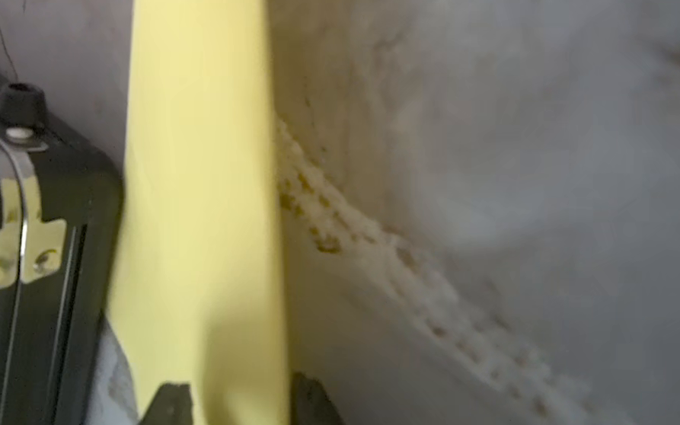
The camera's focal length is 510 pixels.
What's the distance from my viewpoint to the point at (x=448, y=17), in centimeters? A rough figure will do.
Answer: 8cm
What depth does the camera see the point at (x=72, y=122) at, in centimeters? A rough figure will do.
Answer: 15cm
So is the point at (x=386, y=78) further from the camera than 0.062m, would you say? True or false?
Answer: true
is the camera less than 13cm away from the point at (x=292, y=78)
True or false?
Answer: true
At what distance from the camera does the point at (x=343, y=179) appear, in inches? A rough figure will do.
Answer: 4in
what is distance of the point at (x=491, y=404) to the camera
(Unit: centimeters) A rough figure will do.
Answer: 9cm
